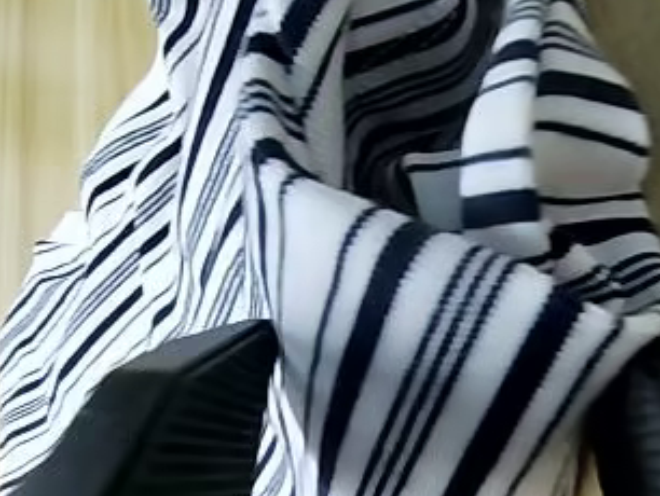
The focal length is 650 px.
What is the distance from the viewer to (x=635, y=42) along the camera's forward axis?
10.7cm

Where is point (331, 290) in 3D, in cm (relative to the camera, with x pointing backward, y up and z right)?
(-8.7, -0.6, 0.0)

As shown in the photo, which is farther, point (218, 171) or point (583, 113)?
point (218, 171)

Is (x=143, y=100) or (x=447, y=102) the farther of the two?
(x=143, y=100)

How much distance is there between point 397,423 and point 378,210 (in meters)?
0.029

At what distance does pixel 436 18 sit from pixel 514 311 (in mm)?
62

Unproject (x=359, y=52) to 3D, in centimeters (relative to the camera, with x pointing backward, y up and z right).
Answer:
(-11.7, 3.3, 0.5)

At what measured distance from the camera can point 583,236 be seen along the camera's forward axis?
0.082 m

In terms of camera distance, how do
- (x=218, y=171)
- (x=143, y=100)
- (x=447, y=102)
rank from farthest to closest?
(x=143, y=100)
(x=218, y=171)
(x=447, y=102)

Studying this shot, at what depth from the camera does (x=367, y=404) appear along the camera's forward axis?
88 mm

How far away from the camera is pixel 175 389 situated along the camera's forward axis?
0.072 m

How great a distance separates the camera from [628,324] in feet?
0.219

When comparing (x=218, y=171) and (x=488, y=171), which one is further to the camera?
(x=218, y=171)

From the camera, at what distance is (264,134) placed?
0.108 metres

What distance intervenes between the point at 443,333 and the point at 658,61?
0.062 m

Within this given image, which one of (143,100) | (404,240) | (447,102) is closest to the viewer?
(404,240)

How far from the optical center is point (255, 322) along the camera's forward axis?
0.293 ft

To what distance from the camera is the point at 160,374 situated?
7.4 centimetres

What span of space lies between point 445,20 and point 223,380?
7.2cm

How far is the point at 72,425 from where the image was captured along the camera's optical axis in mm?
70

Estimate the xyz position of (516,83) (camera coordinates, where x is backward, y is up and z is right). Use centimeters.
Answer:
(-8.7, 2.2, 2.5)
